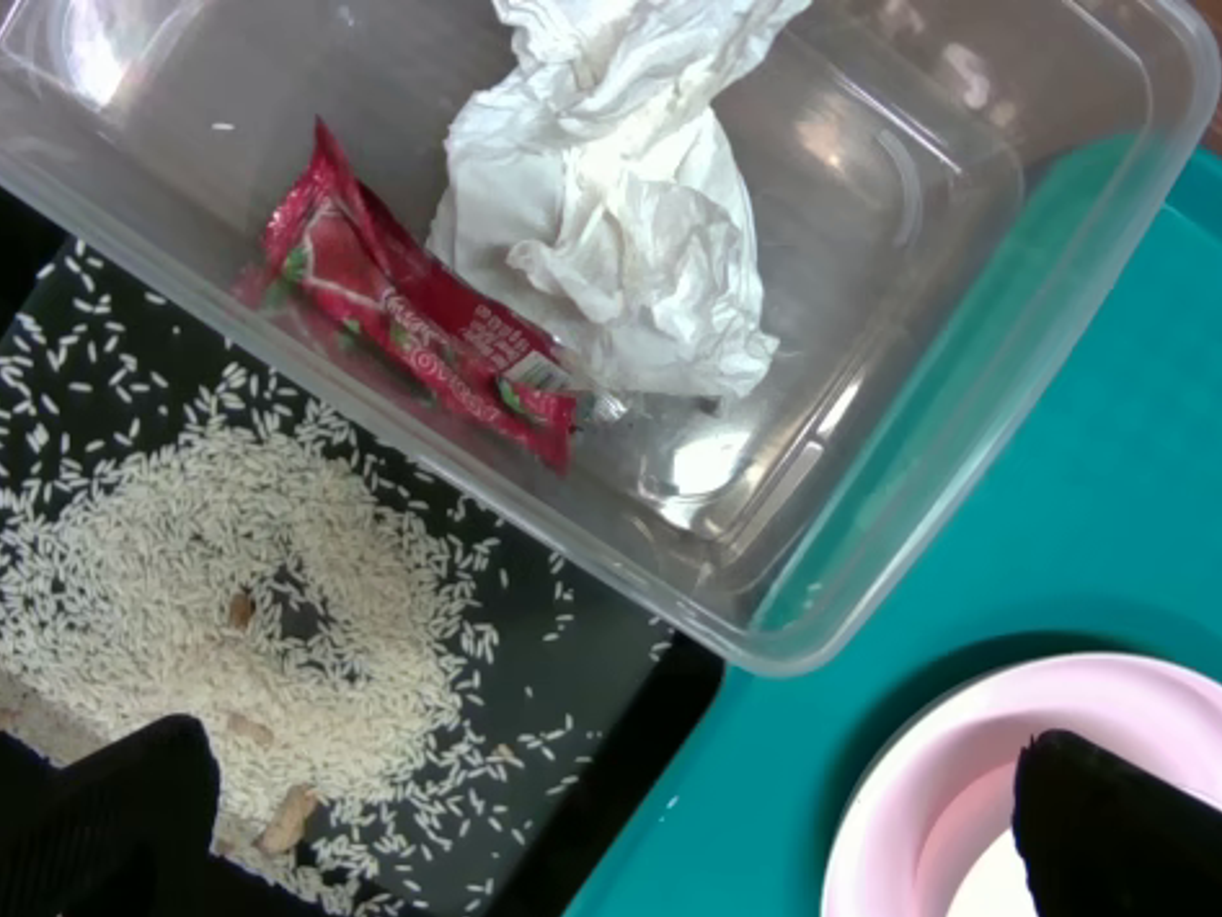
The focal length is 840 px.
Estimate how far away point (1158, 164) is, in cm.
19.3
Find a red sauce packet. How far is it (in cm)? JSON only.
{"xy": [344, 254], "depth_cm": 25.6}
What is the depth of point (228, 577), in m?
0.288
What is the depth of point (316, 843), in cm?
29.9
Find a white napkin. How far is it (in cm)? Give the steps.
Position in the image: (592, 220)
Edge pixels: (451, 172), (747, 198)
Size in the image = sqrt((747 - 451)^2 + (198 - 172)^2) = 297 px
True size ≈ 9.2 cm
Distance from the camera = focal length * true size / size in the image = 840 * 9.2 / 297 = 26.0 cm
